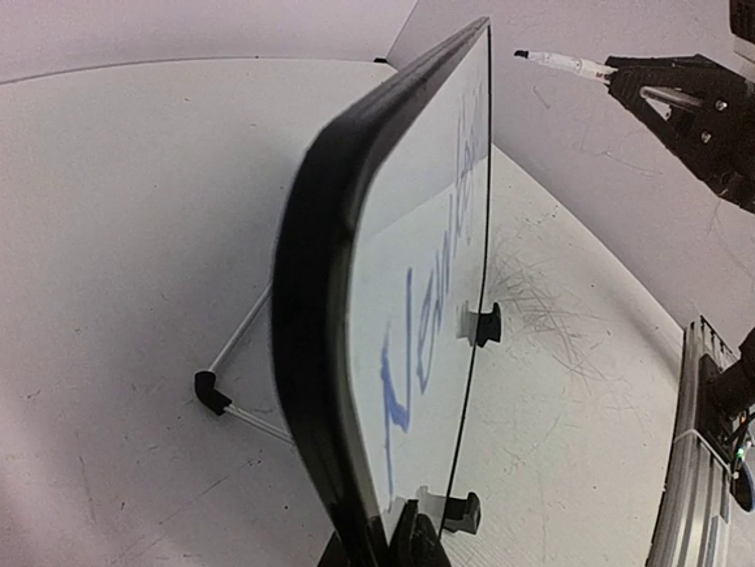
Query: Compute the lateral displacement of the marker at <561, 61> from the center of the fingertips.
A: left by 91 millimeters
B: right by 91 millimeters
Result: B
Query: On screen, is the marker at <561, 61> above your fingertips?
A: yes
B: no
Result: A
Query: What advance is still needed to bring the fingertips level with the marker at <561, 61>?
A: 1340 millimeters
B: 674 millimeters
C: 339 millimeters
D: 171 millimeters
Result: D
